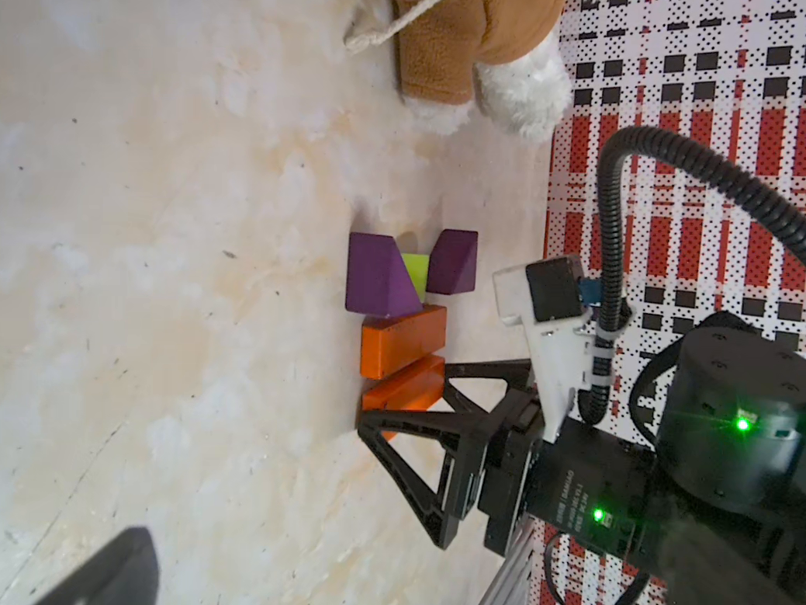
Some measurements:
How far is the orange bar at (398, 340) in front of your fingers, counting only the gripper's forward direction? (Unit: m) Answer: 0.205 meters
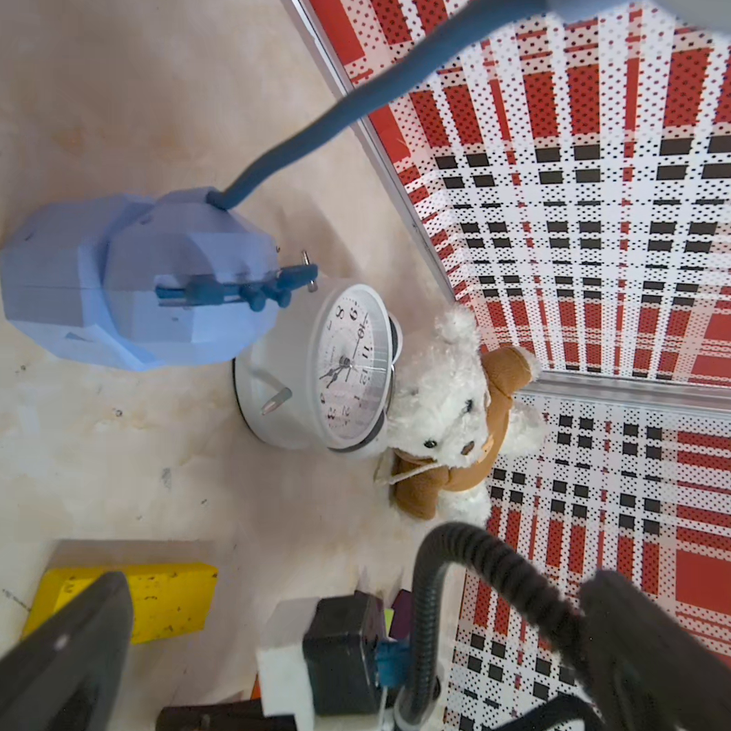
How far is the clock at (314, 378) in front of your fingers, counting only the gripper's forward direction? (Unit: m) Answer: 0.156 meters
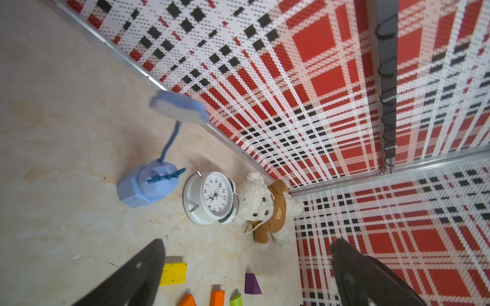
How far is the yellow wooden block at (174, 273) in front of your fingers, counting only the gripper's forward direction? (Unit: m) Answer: 0.116 meters
